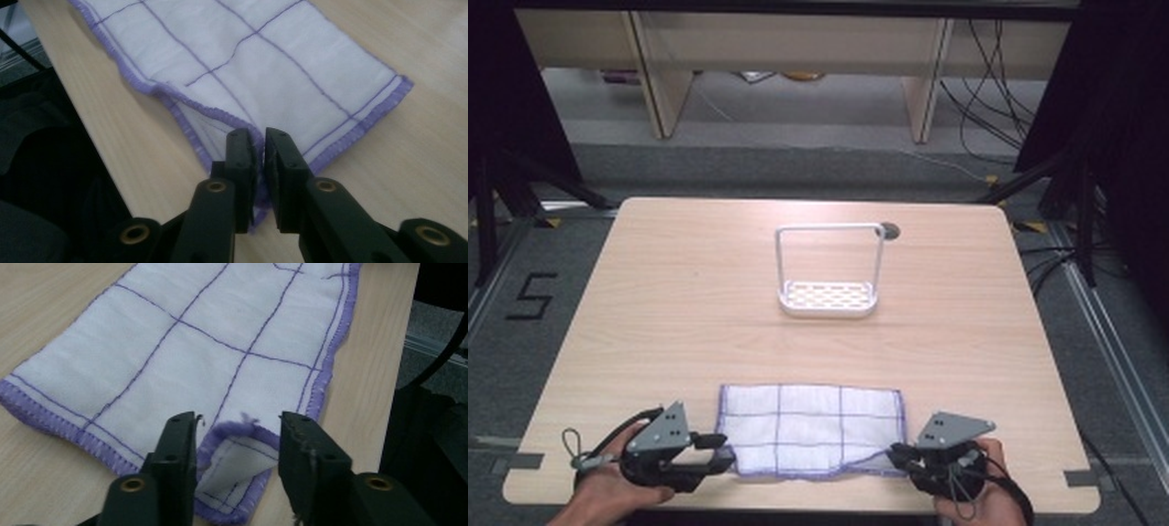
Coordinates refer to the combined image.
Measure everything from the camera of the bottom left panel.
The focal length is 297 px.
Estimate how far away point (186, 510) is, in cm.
7.4
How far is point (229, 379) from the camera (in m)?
0.161
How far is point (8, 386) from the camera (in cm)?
12.7
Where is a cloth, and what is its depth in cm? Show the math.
Position in the image: (199, 353)
Edge pixels: (108, 289), (322, 407)
Apparent size = √((322 - 108)² + (407 - 289)²) = 244 px
True size ≈ 13.9 cm
Distance from the camera = focal length × true size / apparent size = 297 × 13.9 / 244 = 16.9 cm
